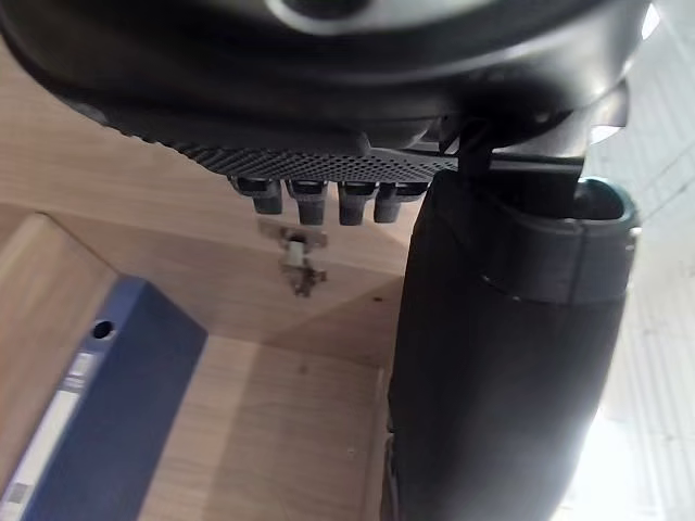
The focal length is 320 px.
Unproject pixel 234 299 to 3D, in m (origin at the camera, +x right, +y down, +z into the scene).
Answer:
(-0.169, 0.029, 0.432)

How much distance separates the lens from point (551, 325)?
0.04 meters

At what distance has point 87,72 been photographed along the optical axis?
44 mm

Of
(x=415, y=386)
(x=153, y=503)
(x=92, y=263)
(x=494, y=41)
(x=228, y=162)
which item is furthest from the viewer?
(x=153, y=503)

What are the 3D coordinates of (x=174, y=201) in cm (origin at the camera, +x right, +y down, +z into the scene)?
(-16.3, -6.6, 28.3)

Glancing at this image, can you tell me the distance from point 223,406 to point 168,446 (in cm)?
9.5

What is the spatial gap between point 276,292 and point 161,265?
13.6 cm

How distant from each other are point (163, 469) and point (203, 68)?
635 millimetres

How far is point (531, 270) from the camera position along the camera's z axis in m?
0.04

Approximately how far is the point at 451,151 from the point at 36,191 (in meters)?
0.40

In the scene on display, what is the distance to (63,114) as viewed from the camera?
23.2 cm

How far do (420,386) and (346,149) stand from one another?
4.8 cm

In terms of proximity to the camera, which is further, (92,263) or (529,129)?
(92,263)

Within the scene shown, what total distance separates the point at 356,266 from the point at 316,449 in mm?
366

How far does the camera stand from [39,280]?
0.33 meters

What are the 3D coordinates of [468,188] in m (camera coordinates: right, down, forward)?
(0.016, -0.014, 0.050)

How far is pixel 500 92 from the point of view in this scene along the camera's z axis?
4.6 centimetres

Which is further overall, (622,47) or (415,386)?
(415,386)

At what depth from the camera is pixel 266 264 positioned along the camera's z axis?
13.43 inches

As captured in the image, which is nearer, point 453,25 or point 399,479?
point 453,25

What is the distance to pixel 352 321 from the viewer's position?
16.79 inches

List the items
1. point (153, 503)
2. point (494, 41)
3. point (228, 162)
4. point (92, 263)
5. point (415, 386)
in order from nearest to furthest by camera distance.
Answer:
point (494, 41)
point (415, 386)
point (228, 162)
point (92, 263)
point (153, 503)

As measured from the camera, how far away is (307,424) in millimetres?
541
